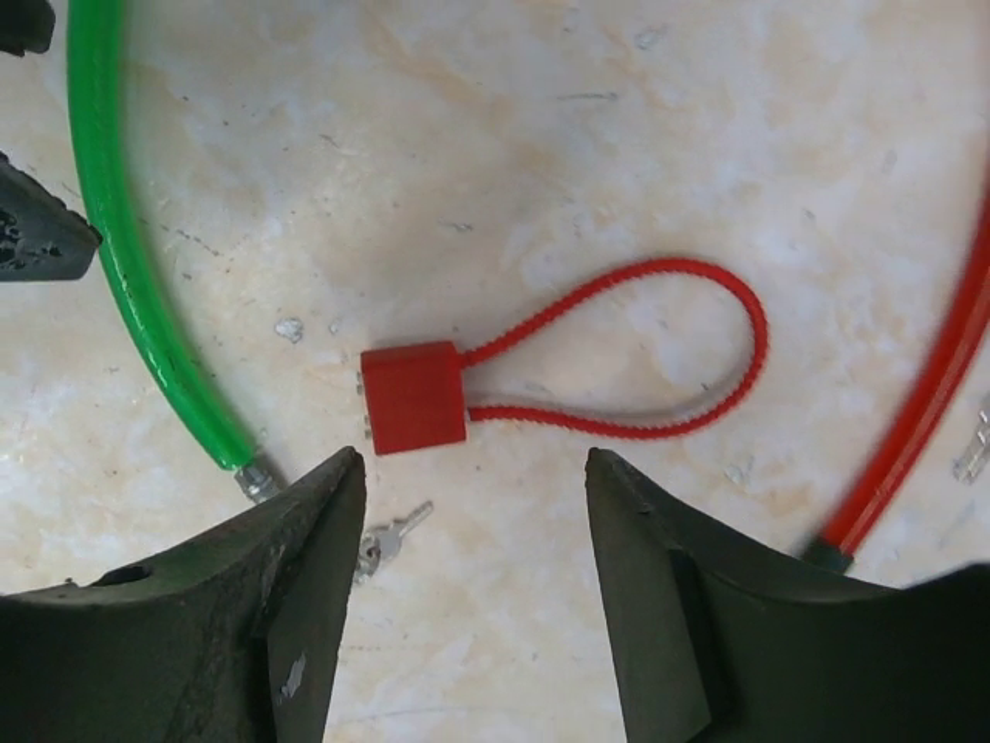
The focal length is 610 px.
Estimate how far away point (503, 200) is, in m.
0.193
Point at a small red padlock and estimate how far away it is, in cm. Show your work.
Position in the image: (413, 397)
Edge pixels: (409, 346), (423, 447)
Span in pixels = sqrt((423 - 409)^2 + (447 - 346)^2) = 102 px
Actual span ≈ 3.3 cm
Depth = focal length * actual span / span in pixels = 610 * 3.3 / 102 = 19.7 cm
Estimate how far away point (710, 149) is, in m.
0.193
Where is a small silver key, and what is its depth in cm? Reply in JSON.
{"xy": [379, 539], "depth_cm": 22.7}
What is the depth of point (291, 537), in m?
0.091
